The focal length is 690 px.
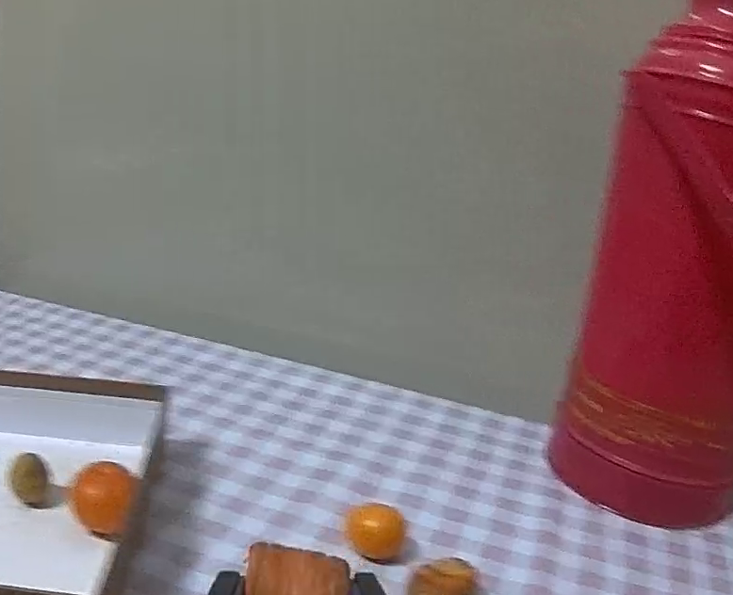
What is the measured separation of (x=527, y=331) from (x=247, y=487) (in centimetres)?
29.3

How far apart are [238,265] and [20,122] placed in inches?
12.99

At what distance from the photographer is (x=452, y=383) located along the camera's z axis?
62.9 centimetres

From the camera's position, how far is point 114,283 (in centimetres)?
72.9

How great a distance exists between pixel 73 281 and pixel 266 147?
0.927ft

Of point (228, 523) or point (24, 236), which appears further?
point (24, 236)

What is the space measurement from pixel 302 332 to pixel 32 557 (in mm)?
385

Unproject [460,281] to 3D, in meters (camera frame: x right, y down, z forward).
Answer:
(0.081, -0.015, 0.609)

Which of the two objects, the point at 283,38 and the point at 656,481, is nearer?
the point at 656,481

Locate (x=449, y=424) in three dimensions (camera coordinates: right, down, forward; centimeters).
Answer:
(6.6, 9.8, 54.6)

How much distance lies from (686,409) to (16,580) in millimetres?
403

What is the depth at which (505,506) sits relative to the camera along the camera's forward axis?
1.422 ft

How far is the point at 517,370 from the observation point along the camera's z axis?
0.606 meters

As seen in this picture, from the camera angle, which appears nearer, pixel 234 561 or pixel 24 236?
pixel 234 561

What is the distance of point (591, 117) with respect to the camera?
1.796 ft

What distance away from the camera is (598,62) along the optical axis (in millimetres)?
536

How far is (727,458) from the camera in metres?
0.426

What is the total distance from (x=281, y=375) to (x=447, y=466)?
0.182 metres

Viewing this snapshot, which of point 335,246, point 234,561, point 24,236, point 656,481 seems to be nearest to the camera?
point 234,561

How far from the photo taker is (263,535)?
367 mm

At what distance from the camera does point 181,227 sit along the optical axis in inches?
27.06

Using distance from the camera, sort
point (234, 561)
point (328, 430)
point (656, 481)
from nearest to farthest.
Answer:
point (234, 561) < point (656, 481) < point (328, 430)

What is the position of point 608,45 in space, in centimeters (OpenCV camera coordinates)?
(19.9, -21.2, 53.1)
